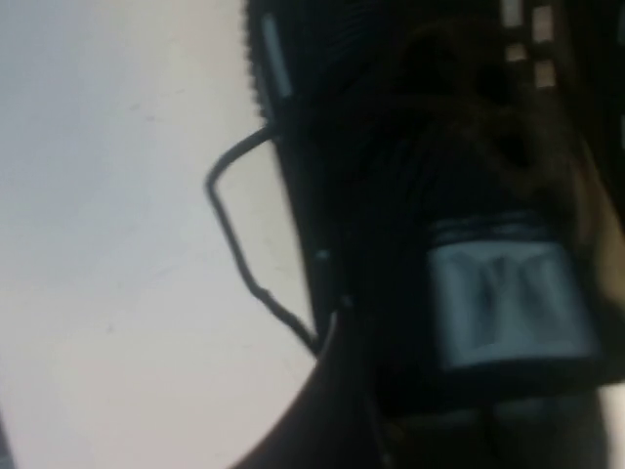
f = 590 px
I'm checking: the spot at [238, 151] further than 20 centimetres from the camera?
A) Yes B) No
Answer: A
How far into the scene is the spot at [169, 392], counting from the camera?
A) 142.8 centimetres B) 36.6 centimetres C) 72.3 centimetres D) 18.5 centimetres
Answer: B
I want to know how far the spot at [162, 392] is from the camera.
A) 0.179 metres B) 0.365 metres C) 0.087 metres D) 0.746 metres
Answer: B
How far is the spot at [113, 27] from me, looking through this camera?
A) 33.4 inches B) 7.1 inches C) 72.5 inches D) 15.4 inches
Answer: D
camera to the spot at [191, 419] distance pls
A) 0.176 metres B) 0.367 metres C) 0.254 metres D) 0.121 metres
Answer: B
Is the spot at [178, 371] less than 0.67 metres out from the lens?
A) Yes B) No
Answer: A
